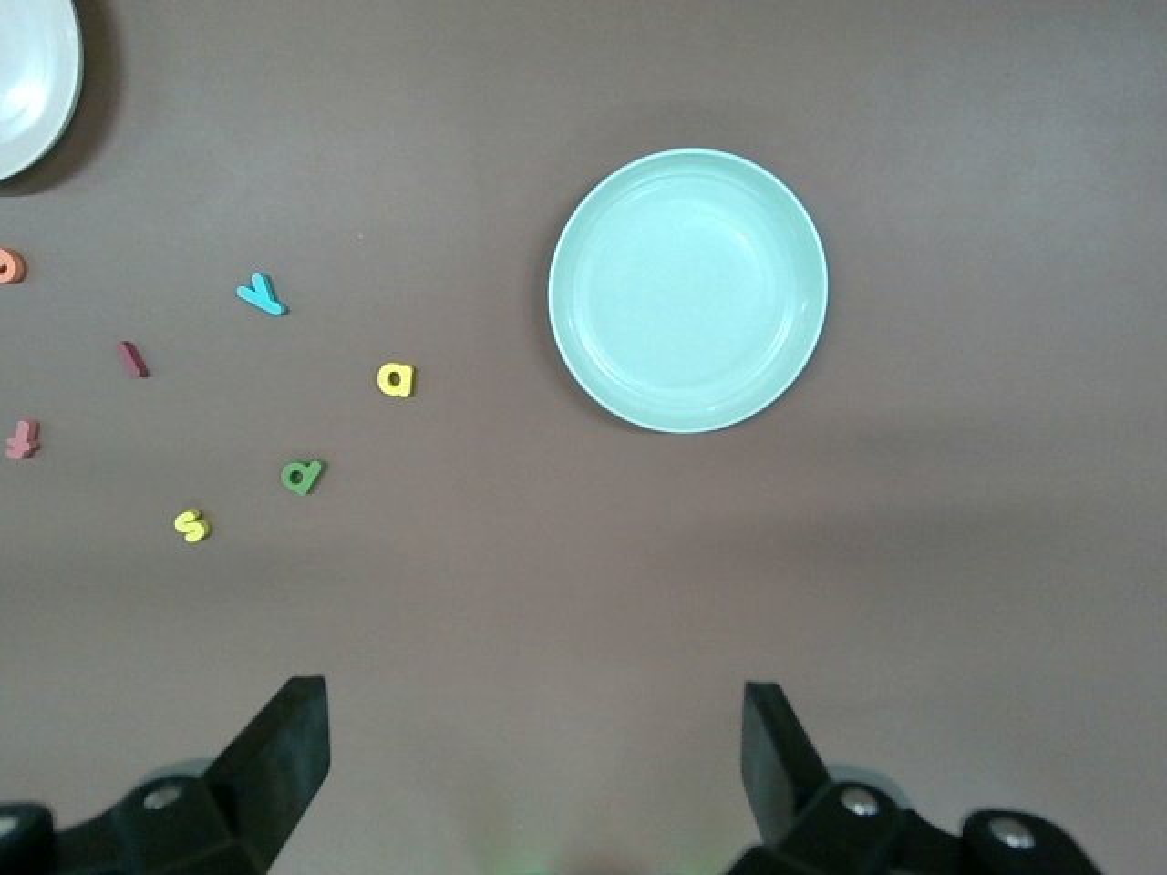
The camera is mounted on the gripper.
(1) Judging by the image, how wide do you think the plate @ <686, 296> is?
Solution: 7.7 in.
(2) From where this photo was taken, how far away is the plate @ <686, 296>?
Solution: 20.5 in.
